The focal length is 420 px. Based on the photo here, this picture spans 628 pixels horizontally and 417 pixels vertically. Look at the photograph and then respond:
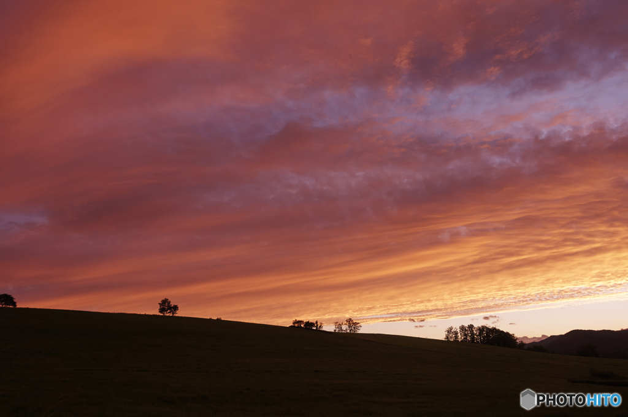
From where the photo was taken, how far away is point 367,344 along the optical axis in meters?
60.2

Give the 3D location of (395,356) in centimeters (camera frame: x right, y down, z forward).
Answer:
(965, 1745, 4994)

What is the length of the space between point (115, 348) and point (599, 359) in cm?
7178

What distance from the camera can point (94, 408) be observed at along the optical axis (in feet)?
63.7

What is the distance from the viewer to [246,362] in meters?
37.7

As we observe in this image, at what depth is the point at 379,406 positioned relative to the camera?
2219cm

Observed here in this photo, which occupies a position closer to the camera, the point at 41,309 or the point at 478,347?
the point at 41,309

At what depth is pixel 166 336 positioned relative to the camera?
50469 millimetres

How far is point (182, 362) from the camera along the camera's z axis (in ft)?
118

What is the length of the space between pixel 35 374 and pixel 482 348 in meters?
67.9

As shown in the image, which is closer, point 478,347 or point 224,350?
point 224,350

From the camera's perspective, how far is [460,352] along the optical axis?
61219 millimetres

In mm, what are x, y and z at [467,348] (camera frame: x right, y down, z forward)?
(25632, 23371, 71000)

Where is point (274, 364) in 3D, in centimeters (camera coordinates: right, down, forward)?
(-350, 1381, 3750)

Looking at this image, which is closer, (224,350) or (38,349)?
(38,349)

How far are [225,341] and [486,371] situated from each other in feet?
95.6

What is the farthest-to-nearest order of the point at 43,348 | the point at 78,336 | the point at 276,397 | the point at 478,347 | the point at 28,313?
the point at 478,347
the point at 28,313
the point at 78,336
the point at 43,348
the point at 276,397

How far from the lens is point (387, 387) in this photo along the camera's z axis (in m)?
28.9

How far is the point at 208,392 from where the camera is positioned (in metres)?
24.4

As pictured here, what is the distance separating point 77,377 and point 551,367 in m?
50.5

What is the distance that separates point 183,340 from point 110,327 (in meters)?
10.3

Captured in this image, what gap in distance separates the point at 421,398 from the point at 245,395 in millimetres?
10215

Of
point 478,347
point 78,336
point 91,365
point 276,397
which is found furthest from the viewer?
point 478,347
